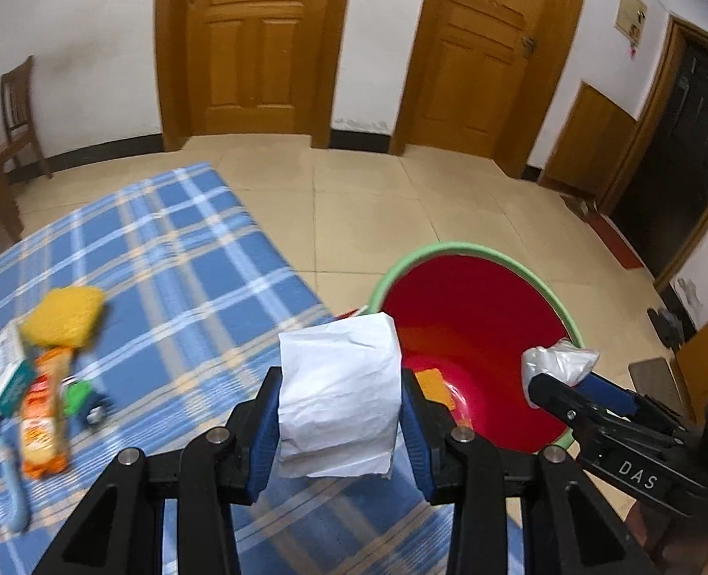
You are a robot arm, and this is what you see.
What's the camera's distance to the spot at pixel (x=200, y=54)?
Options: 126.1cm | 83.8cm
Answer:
126.1cm
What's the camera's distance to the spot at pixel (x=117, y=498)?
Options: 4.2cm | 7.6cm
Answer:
4.2cm
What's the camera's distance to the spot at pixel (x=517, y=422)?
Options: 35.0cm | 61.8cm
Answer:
35.0cm
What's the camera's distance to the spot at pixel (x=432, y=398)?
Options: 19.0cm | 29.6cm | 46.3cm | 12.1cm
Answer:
46.3cm
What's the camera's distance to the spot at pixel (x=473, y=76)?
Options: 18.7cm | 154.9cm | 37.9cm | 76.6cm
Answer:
154.9cm
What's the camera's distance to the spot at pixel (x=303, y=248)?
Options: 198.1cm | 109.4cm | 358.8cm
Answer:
109.4cm
